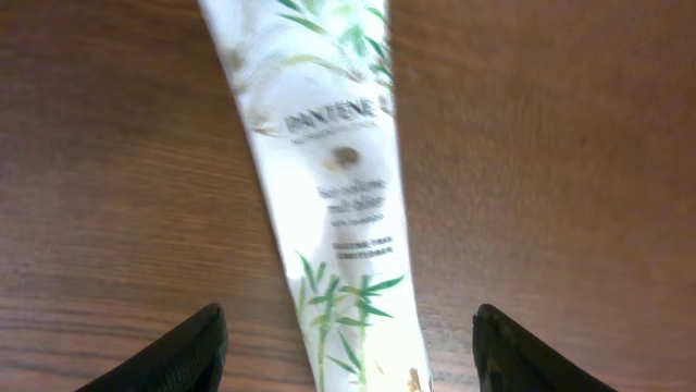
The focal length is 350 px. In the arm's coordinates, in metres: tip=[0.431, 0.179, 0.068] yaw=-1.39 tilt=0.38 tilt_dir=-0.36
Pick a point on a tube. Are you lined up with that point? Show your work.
Tube: at (373, 347)
Spot straight below the gripper: (316, 260)
Offset right in the image ~ 0.027 m
Offset up in the image ~ -0.043 m
Image right, in the arm's axes = (cos(yaw), sin(yaw)) = (cos(-1.39), sin(-1.39)) = (0.180, -0.984)
Image up, in the arm's axes = (-sin(yaw), cos(yaw)) = (0.984, 0.180)
Move = offset right * image right + offset up * image up = 0.027 * (0.180, -0.984) + (-0.043) * (0.984, 0.180) = (-0.037, -0.034) m
Goal = tip + move = (0.431, 0.179) + (-0.037, -0.034) = (0.394, 0.145) m
Length of the move = sqrt((-0.037)**2 + (-0.034)**2) = 0.050 m
Lined up (within 0.02 m)? 0.050 >= 0.02, so no
